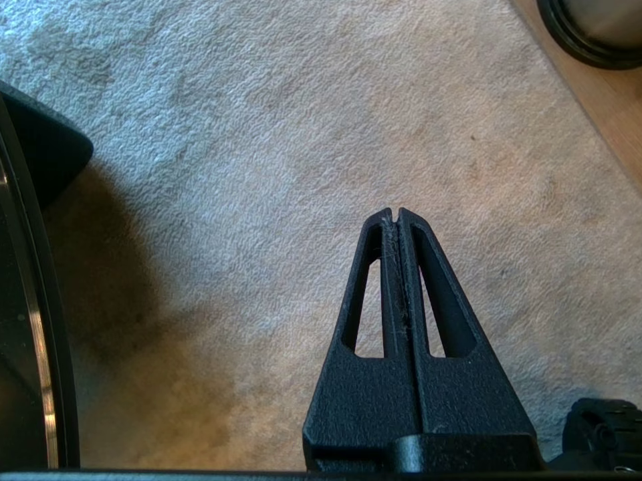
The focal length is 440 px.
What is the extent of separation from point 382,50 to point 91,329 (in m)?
0.563

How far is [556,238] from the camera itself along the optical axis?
58.2 cm

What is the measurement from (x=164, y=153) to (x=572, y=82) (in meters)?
0.569

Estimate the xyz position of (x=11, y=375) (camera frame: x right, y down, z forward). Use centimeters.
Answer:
(-12.8, 5.6, 19.0)

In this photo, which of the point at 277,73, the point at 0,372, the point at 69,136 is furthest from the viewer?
the point at 277,73

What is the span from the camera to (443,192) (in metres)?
0.591

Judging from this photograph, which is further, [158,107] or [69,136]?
[158,107]

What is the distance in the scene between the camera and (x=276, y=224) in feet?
2.007

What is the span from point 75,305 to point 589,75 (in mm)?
786

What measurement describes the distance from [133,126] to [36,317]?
48.7 cm

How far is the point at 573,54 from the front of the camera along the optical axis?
0.566 meters

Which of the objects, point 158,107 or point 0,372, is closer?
point 0,372

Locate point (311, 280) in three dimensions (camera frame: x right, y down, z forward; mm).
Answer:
(-13, 57, 612)

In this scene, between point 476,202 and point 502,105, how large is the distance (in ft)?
0.449

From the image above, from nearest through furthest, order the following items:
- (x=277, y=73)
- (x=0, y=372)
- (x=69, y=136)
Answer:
(x=0, y=372), (x=69, y=136), (x=277, y=73)

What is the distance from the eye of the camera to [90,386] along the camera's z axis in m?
0.648

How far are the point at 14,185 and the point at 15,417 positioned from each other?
0.318 feet

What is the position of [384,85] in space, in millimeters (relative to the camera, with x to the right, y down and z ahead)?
(86, -211, 590)

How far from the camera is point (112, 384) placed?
0.645 m

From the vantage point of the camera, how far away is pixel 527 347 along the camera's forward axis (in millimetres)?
593

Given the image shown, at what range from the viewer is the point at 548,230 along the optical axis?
582 millimetres

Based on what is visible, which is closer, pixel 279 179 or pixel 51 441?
pixel 51 441

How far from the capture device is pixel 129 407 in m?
0.645
